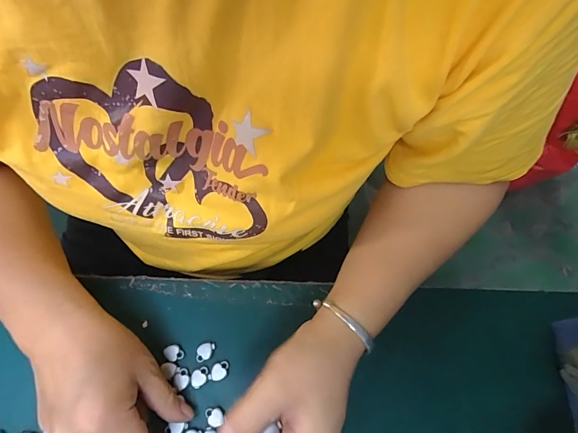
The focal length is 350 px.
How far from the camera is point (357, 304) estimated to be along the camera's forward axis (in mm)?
280

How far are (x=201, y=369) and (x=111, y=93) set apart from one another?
219mm

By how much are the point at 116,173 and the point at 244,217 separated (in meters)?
0.089

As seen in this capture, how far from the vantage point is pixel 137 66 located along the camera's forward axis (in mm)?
177

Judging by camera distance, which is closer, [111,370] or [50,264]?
[111,370]

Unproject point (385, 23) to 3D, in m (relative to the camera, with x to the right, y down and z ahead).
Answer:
(0.038, -0.076, 0.137)

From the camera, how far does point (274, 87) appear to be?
0.545 feet

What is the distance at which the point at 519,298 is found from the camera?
12.39 inches

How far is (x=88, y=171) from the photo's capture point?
0.223m

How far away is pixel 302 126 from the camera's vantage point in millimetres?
171

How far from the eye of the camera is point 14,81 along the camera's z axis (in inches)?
7.26

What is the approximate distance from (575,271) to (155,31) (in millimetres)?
1385

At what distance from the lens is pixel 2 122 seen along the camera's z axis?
7.70 inches

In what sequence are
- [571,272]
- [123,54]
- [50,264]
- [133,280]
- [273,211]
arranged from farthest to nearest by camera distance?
[571,272] > [133,280] > [50,264] > [273,211] > [123,54]

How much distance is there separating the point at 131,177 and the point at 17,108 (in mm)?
70

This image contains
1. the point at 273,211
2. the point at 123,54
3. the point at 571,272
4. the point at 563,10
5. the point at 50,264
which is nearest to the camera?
the point at 563,10

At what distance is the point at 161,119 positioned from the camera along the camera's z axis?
188 millimetres

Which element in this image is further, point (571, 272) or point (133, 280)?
point (571, 272)

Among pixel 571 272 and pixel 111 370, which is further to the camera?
pixel 571 272

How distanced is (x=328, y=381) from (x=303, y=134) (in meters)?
0.154

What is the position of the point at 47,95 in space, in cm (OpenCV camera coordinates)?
(-13.2, -6.6, 18.8)

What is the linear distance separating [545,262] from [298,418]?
1.229 meters

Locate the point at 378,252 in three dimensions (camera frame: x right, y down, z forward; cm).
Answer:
(7.1, 2.9, 27.8)
